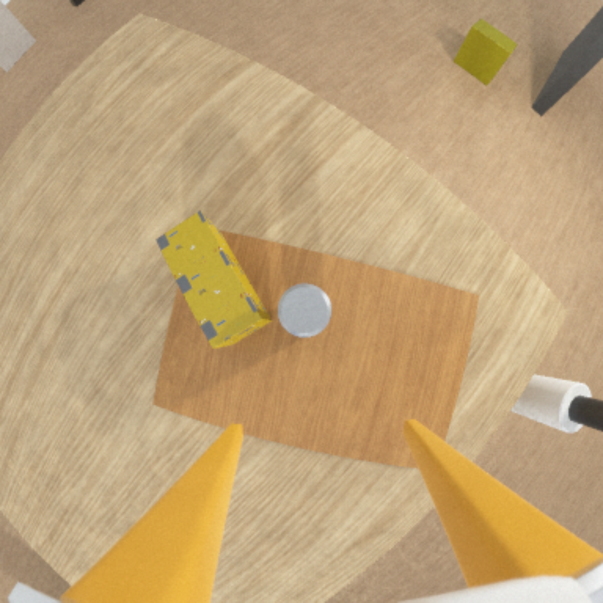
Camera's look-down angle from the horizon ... 85°
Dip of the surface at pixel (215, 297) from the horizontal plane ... 0°
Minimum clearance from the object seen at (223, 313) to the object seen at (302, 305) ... 1.9 centimeters
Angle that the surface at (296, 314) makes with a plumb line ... 90°
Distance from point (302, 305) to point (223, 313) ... 9.1 centimeters
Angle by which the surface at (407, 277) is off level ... 6°
